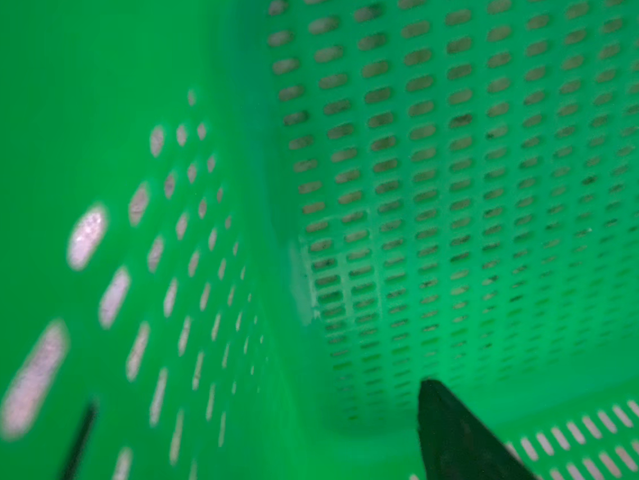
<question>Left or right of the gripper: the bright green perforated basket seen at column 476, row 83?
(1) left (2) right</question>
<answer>2</answer>
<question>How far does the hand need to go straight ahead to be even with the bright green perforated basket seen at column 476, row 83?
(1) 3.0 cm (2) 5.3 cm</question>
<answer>2</answer>
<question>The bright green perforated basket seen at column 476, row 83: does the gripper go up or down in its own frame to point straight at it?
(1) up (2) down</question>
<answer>1</answer>
